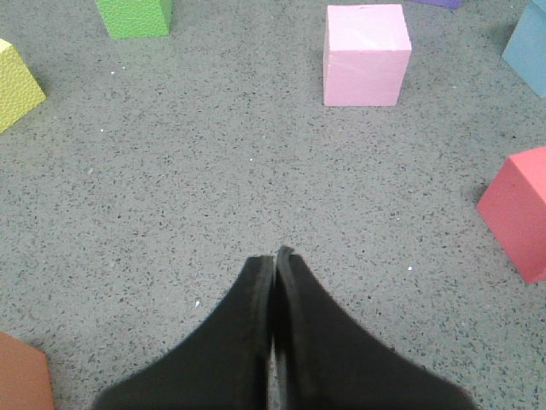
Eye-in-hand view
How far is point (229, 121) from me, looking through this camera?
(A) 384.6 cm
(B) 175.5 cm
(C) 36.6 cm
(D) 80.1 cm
C
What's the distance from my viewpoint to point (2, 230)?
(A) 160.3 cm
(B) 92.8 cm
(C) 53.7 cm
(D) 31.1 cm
D
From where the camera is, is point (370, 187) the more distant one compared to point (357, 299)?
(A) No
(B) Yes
B
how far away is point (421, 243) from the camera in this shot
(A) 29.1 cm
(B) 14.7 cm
A
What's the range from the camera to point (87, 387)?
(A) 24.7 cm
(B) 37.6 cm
A
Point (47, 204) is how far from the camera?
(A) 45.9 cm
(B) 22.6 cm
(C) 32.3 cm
C
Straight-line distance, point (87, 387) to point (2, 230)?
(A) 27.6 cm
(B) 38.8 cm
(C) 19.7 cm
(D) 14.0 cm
D
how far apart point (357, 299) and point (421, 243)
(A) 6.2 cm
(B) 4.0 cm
A
